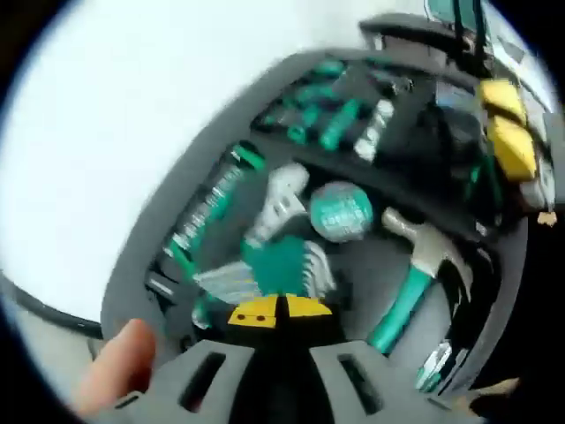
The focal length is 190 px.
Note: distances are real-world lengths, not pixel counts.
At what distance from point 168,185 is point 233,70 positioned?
1.159ft

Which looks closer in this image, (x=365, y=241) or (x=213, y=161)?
(x=365, y=241)

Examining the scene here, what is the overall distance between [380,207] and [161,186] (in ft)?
1.424

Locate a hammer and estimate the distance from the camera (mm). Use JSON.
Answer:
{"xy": [415, 269], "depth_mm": 114}

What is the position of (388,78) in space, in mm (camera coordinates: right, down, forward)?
(170, -222, 215)

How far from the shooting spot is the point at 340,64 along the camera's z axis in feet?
0.861

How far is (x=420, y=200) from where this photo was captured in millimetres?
132

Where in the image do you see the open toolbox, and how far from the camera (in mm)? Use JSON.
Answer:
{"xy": [141, 265], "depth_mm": 270}

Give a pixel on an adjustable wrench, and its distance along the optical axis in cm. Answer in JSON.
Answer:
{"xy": [279, 206], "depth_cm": 18.2}

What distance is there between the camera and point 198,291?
17.4cm

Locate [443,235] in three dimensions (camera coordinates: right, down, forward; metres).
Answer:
(0.130, 0.019, 0.113)

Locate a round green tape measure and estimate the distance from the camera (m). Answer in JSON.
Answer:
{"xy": [342, 212], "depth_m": 0.155}

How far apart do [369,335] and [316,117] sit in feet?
0.801

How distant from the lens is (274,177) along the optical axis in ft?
0.653

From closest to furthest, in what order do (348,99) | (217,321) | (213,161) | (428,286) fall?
(428,286)
(217,321)
(348,99)
(213,161)

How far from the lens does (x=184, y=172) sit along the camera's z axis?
1.079 ft

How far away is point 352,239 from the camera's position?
0.143 m

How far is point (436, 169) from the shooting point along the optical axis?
137 mm

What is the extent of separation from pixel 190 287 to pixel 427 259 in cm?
23.4

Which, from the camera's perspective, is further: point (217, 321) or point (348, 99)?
point (348, 99)

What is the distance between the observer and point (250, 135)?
0.828ft
